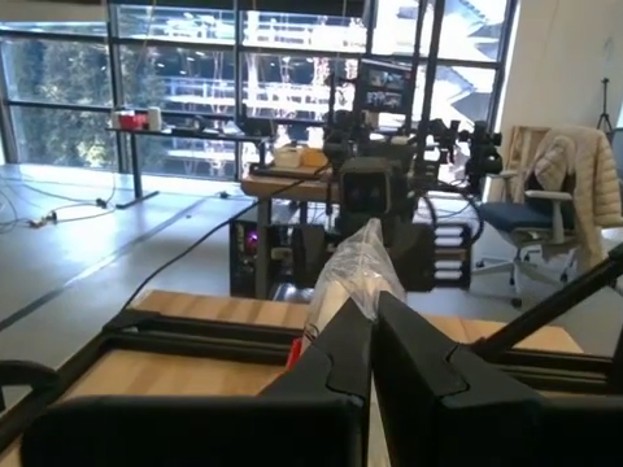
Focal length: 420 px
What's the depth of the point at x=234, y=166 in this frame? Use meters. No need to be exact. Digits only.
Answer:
4.8
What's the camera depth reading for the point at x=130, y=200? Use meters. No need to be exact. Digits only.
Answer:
4.7
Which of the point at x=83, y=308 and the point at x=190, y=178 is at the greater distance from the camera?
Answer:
point at x=190, y=178
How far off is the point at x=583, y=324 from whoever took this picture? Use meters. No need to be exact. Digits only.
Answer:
2.4
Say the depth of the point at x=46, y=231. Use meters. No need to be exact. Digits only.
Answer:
3.7
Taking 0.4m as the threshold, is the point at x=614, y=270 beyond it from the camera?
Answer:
yes
